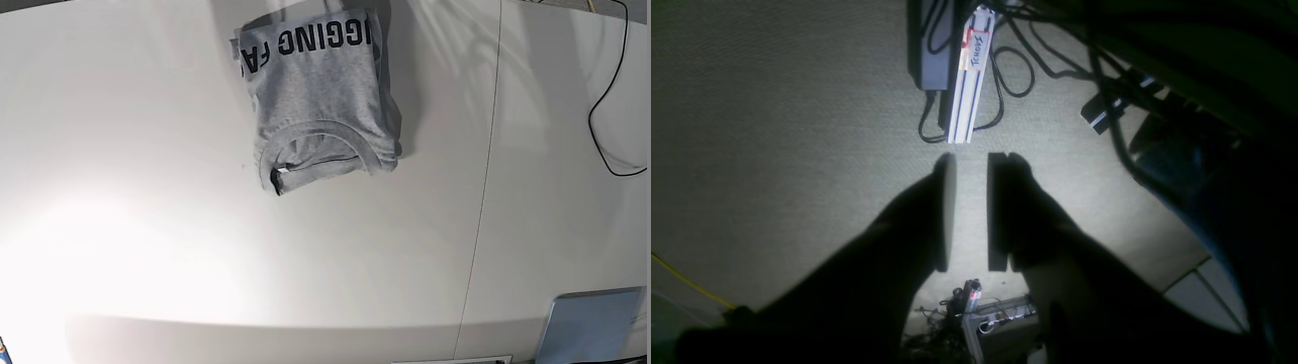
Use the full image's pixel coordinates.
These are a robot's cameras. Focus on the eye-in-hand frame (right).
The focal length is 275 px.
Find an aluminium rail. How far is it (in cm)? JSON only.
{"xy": [971, 75], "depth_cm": 54.6}
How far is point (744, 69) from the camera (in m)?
0.504
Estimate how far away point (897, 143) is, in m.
0.689
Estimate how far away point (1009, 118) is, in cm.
72.2
